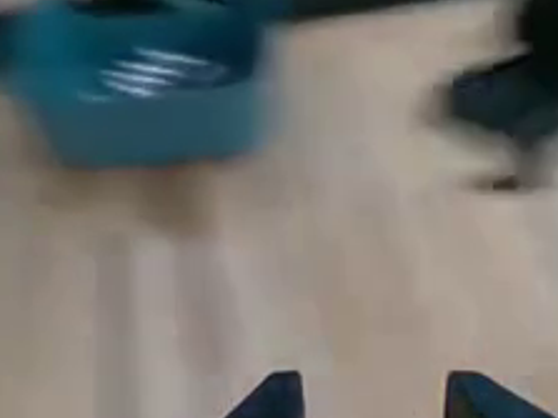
Operator: The surface at (183,254) and the surface at (218,336): distance?
Robot: Just about 3.0 inches.
Operator: How far is the surface at (356,281) from where the picture was taken?
Robot: Depth: 21.9 inches.
Operator: How far is the surface at (183,254) from me, looking through this camera?
Robot: Depth: 23.1 inches.
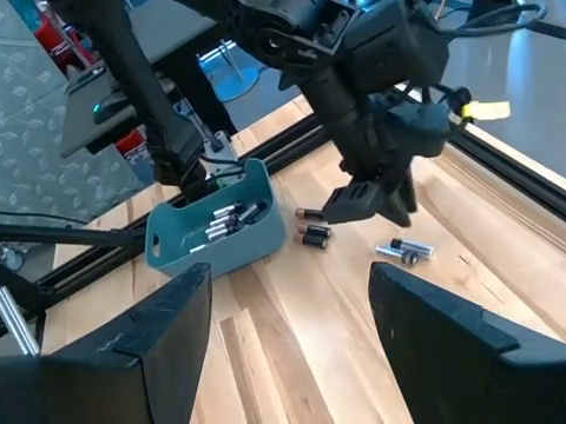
Operator: The surface at (521,128) and the surface at (535,91): distance?
Robot: Just about 9.7 inches.
Operator: How far is the surface at (272,95) from where the picture was taken?
Robot: Depth: 99.3 inches.
Operator: How far is the surface at (397,103) from me, looking through this camera?
Robot: Depth: 15.1 inches.
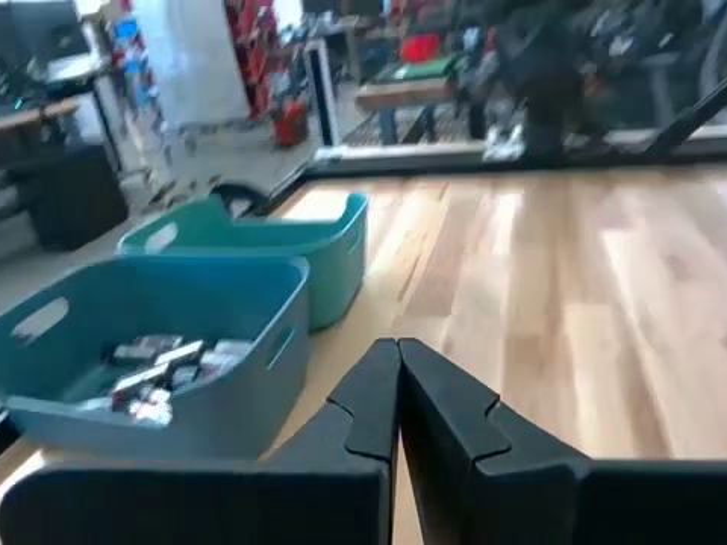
Operator: The surface at (300,99) and the surface at (155,132): distance?
Robot: Just about 56.6 inches.
Operator: How far is the surface at (638,389) from where the picture was taken?
Robot: Depth: 11.8 inches.
Operator: How far is the surface at (206,397) from me, looking through this camera?
Robot: Depth: 9.6 inches.
